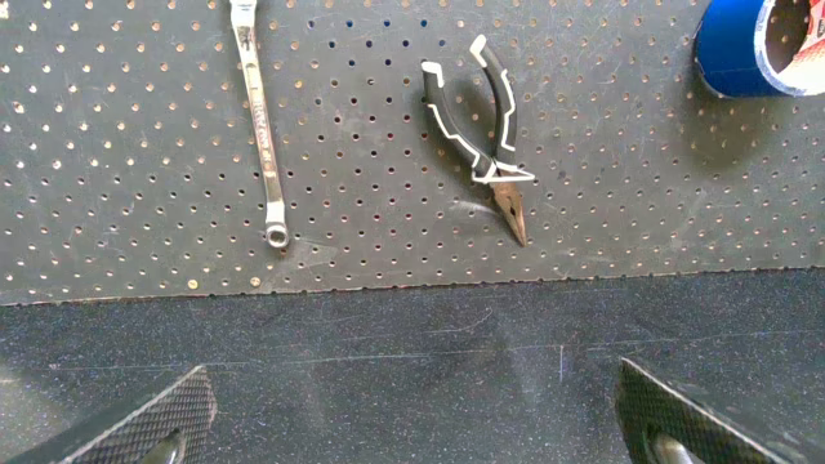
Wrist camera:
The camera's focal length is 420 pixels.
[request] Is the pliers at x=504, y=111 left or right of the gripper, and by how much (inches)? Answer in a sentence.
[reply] Compared with the fingertips, the pliers at x=504, y=111 sits off to the side by 2.2 in to the right.
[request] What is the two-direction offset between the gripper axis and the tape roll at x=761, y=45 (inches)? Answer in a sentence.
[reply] The sideways and vertical offset from the gripper's axis to the tape roll at x=761, y=45 is 8.5 in to the right and 2.5 in up.
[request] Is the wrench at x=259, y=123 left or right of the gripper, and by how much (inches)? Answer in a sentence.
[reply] Compared with the fingertips, the wrench at x=259, y=123 sits off to the side by 4.6 in to the left.
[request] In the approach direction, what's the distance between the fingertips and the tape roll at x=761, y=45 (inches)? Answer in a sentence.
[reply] The forward offset of the tape roll at x=761, y=45 from the gripper's fingertips along the approach axis is 9.4 in.
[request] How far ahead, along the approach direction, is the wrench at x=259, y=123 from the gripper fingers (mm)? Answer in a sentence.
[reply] Looking down the gripper's axis, the fingertips are behind the wrench at x=259, y=123 by 224 mm.
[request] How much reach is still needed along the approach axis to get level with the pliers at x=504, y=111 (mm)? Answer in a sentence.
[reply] The forward distance from the fingertips along the gripper's pointing direction to the pliers at x=504, y=111 is 236 mm.
